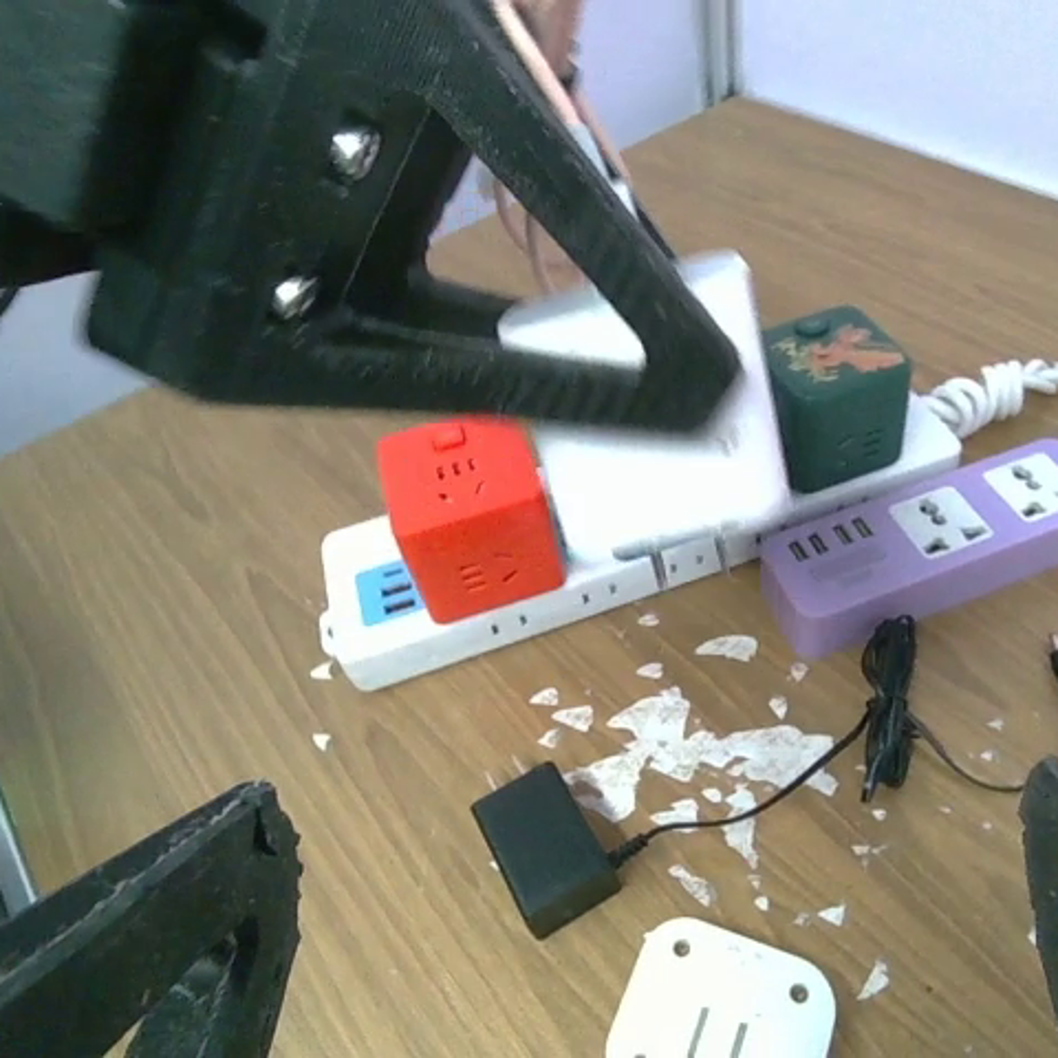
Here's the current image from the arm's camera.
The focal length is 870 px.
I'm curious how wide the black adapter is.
Around 3.3 centimeters.
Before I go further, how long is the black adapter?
Around 5.1 centimeters.
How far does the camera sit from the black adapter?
Around 29.8 centimeters.
